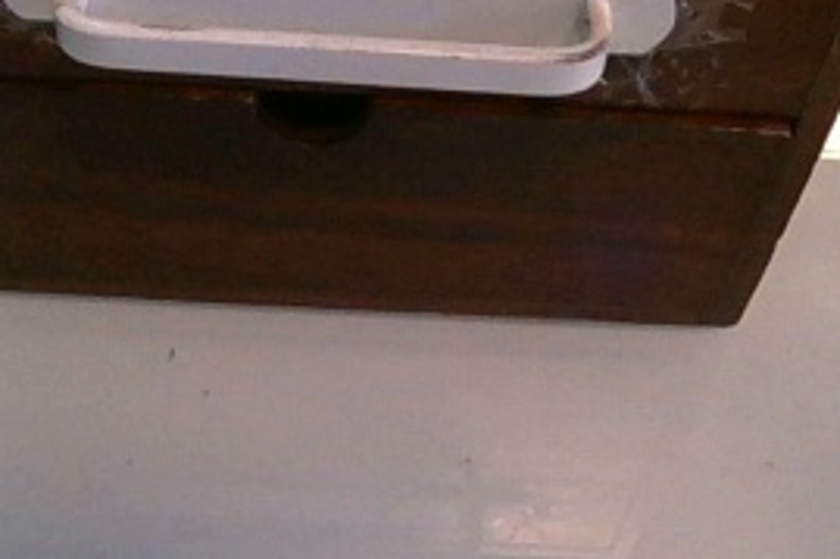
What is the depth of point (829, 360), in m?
0.514
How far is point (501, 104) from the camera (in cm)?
41.7
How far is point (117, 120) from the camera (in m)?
0.421
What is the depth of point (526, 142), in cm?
41.4
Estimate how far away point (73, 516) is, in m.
0.484
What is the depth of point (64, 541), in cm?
48.2
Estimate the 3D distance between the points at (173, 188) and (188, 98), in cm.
3.7
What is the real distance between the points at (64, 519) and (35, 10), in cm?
20.5
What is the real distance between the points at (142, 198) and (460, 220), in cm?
11.8
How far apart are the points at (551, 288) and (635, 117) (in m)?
0.089
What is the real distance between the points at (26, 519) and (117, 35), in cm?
19.3
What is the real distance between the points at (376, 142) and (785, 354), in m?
0.196
